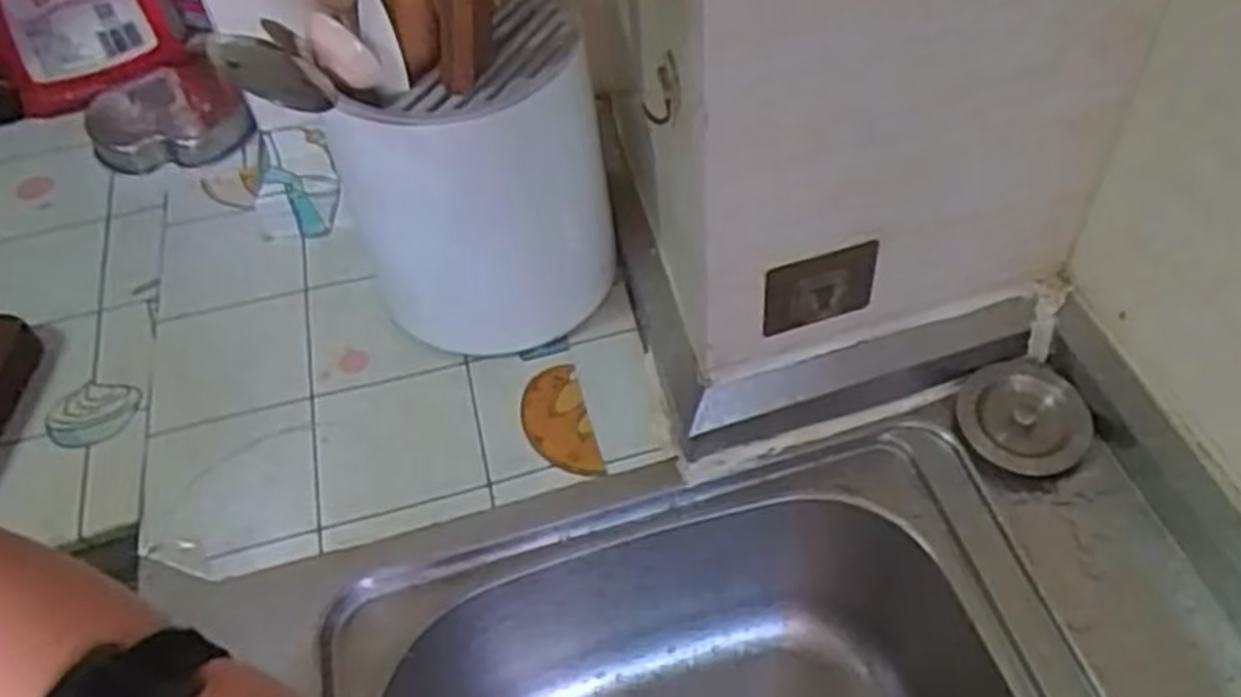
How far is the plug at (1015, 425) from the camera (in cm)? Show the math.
Opposite edges: (955, 418), (1093, 418)
Real span ≈ 9.1 cm
Span in pixels = 1093 − 955 = 138 px
Focal length ≈ 960 px
Depth = focal length × real span / span in pixels = 960 × 9.1 / 138 = 63.3 cm
